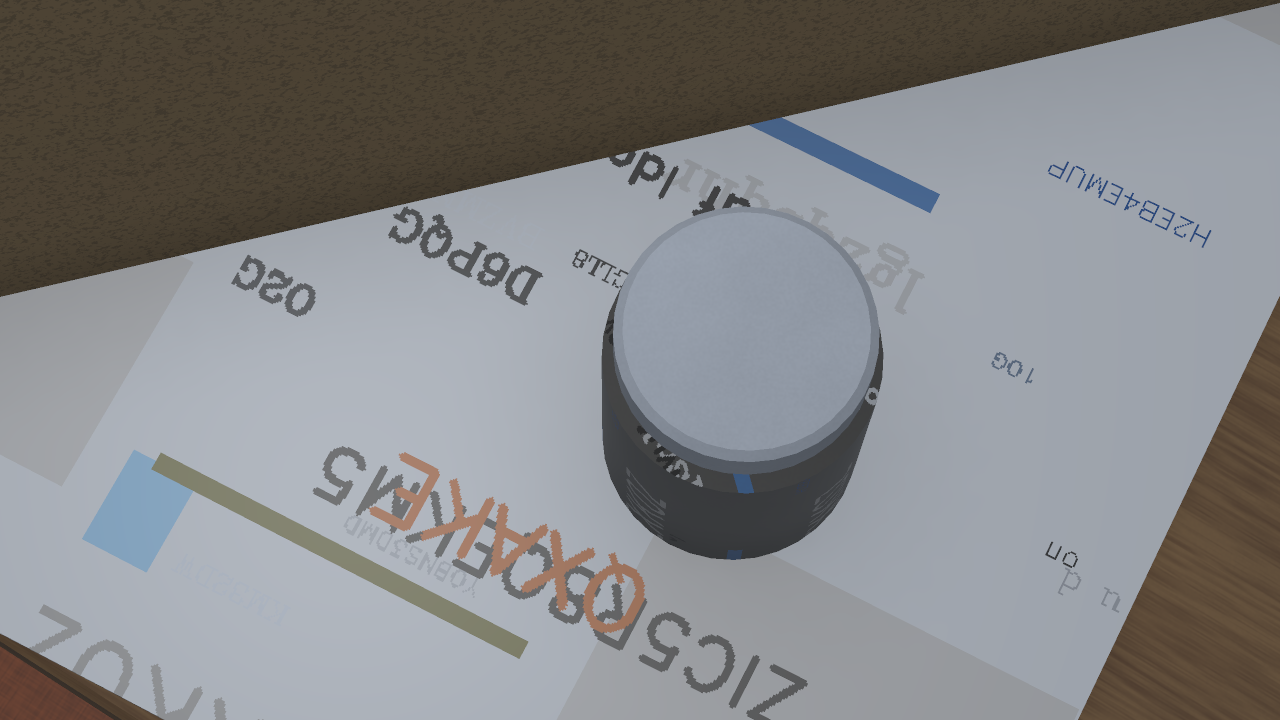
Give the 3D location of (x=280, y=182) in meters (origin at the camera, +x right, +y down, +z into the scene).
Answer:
(-0.086, -0.042, 0.688)

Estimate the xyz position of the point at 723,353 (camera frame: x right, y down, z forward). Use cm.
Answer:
(1.8, -0.1, 61.5)

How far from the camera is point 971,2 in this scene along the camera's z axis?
0.69 metres

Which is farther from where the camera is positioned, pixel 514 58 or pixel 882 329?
pixel 882 329

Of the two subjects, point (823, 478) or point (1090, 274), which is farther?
point (1090, 274)

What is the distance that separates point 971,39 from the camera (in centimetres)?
71.1

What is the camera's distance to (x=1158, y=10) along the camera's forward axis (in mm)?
724

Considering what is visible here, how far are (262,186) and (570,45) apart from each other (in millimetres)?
88

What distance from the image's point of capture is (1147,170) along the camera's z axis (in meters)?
0.73

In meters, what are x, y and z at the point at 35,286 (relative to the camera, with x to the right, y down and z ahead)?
(-0.149, -0.018, 0.715)

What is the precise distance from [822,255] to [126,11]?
6.13 inches

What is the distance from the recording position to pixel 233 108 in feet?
2.09

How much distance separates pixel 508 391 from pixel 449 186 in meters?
0.05

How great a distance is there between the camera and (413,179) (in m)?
0.71

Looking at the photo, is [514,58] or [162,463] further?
[162,463]

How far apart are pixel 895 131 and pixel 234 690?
215 mm

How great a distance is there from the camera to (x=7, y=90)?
0.60m

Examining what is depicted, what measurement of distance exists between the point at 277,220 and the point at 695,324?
14.2cm

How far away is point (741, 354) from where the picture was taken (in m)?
0.61

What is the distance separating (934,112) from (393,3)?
0.18 metres

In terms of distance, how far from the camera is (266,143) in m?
0.66
